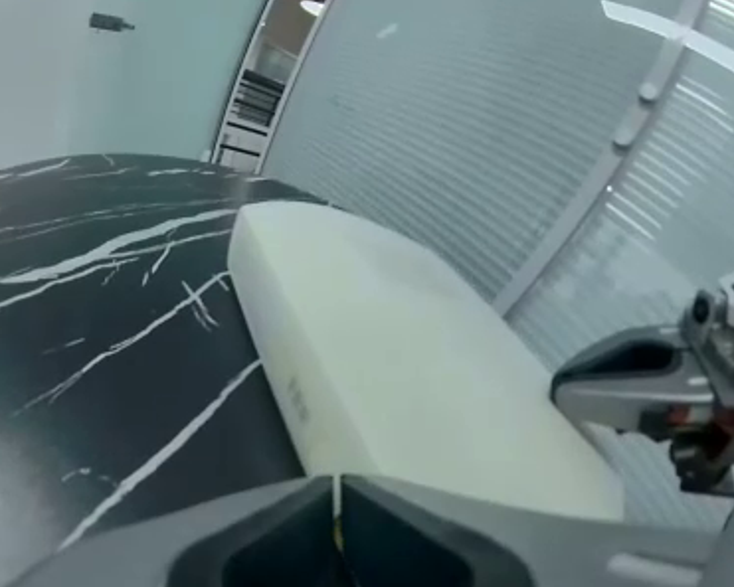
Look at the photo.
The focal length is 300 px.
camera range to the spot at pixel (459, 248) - 631 millimeters
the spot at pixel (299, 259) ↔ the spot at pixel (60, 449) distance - 155 millimeters
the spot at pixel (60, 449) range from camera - 81 millimeters
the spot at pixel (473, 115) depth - 603 millimeters
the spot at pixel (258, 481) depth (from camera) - 124 millimeters
